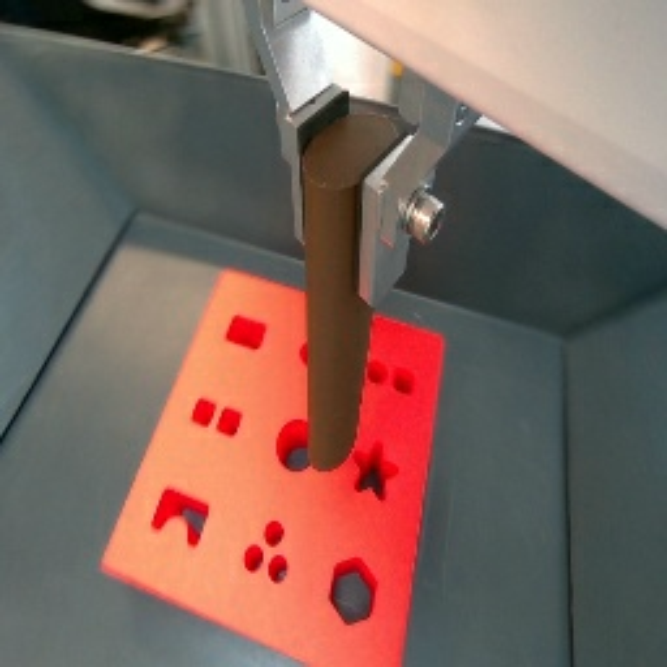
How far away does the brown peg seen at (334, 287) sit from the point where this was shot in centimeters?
13.8
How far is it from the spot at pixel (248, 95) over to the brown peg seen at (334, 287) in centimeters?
32.7
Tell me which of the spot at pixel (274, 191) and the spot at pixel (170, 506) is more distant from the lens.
spot at pixel (274, 191)
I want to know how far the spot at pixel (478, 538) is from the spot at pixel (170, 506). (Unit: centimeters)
26.7
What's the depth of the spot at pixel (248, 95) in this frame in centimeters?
40.6
